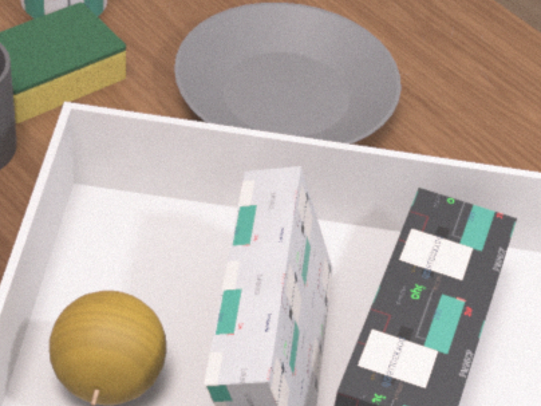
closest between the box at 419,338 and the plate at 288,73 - the box
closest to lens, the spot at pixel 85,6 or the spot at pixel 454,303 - the spot at pixel 454,303
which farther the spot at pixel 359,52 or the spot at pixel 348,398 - the spot at pixel 359,52
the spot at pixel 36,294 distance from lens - 33.2 inches
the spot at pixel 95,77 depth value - 38.6 inches
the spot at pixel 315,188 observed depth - 35.2 inches
